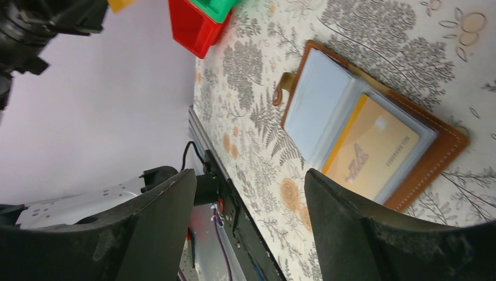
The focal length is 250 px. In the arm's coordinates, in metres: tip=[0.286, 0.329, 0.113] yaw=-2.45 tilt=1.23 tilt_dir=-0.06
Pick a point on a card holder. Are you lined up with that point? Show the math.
Card holder: at (450, 143)
Where the gripper would land if it went straight down: (364, 157)
Error right in the picture ≈ 0.051 m
Error up in the picture ≈ 0.018 m
Picture right, in the arm's axes = (cos(yaw), sin(yaw)) = (cos(-2.45), sin(-2.45)) = (-0.770, -0.638)
Picture up, in the arm's axes = (-sin(yaw), cos(yaw)) = (0.638, -0.770)
Move = error right × picture right + error up × picture up = 0.051 × (-0.770, -0.638) + 0.018 × (0.638, -0.770) = (-0.028, -0.046) m
Goal = tip + move = (0.286, 0.329) + (-0.028, -0.046) = (0.258, 0.283) m
Distance to move = √((-0.028)² + (-0.046)²) = 0.054 m
Lined up (within 0.02 m)? 0.054 ≥ 0.02, so no
